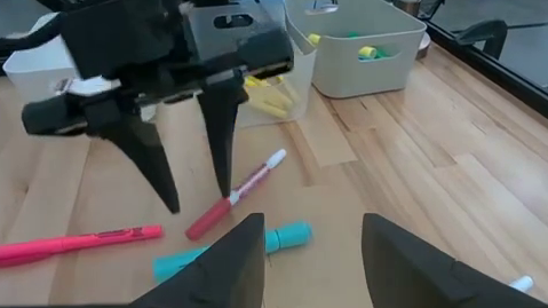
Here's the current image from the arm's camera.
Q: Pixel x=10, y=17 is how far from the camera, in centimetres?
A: 305.4
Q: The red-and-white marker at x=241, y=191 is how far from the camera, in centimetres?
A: 33.7
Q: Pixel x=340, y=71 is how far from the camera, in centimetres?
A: 44.4
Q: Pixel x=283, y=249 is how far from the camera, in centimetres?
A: 29.0
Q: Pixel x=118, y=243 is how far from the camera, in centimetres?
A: 29.7
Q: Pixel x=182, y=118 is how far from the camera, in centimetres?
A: 44.3
